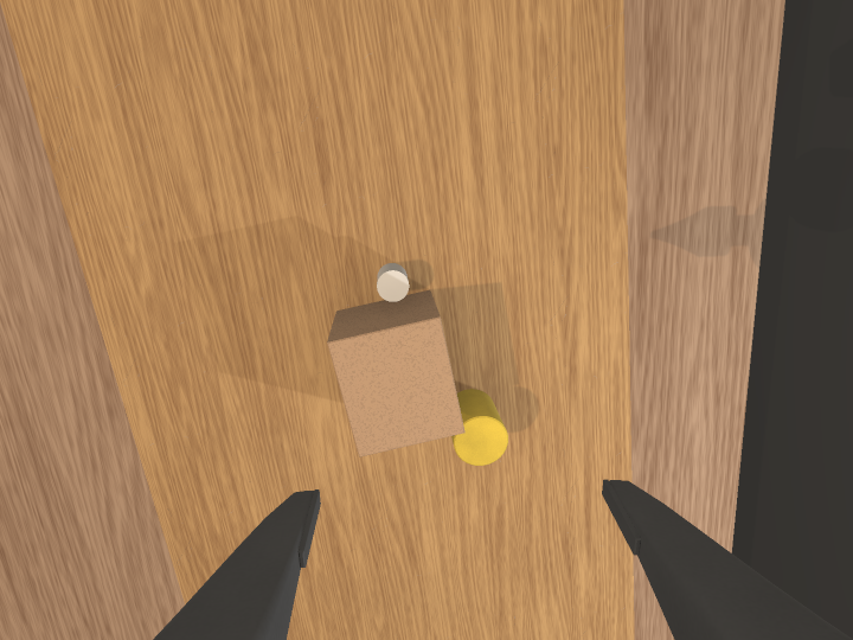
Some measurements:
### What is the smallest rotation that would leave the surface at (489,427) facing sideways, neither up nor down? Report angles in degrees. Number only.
90

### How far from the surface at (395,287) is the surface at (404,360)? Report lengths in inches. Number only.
2.4

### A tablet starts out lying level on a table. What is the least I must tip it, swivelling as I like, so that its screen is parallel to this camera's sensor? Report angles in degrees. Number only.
17

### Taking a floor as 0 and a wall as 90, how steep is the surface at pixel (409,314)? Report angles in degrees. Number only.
90

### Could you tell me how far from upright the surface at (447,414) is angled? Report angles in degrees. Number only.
90

